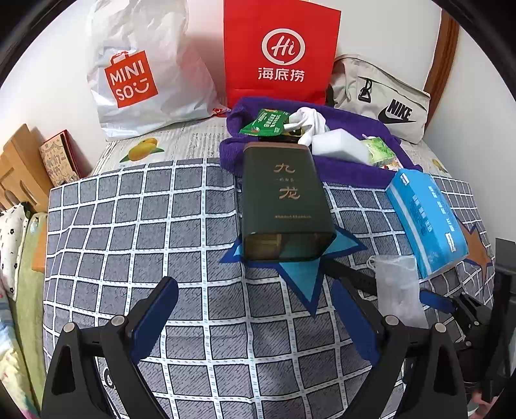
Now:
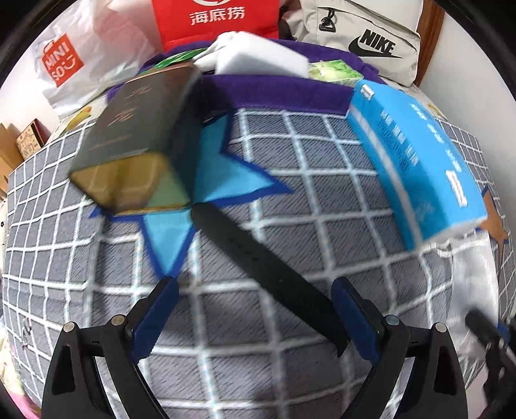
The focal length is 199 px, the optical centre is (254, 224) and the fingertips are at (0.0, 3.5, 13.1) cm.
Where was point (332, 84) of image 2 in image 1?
[383, 170]
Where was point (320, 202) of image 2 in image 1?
[380, 253]
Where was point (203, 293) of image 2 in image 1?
[334, 310]
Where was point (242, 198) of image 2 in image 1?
[342, 252]
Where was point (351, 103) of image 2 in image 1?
[391, 182]
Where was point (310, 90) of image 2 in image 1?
[369, 174]
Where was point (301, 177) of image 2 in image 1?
[370, 238]
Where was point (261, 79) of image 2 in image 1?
[343, 165]
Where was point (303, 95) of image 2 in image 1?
[365, 177]
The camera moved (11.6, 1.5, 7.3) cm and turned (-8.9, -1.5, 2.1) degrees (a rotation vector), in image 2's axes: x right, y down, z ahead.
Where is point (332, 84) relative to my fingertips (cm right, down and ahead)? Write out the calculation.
In image 1: (383, 170)
Lens distortion: too large to triangulate
Estimated depth: about 15.0 cm
Right of the camera: about 7.7 cm
Down from the camera: about -13.8 cm
From the fingertips = (right, down, depth) - fingertips = (7.7, -13.8, 15.0) - (0.0, 3.5, 13.1) = (7.7, -17.3, 1.9) cm
If I closed now, would that point be between the fingertips? no
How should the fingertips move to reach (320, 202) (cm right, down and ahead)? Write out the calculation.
In image 1: (380, 253)
Lens distortion: too large to triangulate
Estimated depth: about 13.6 cm
Right of the camera: about 4.7 cm
Down from the camera: about -1.6 cm
From the fingertips = (right, down, depth) - fingertips = (4.7, -1.6, 13.6) - (0.0, 3.5, 13.1) = (4.7, -5.1, 0.5) cm
If I closed now, would that point be between the fingertips? no
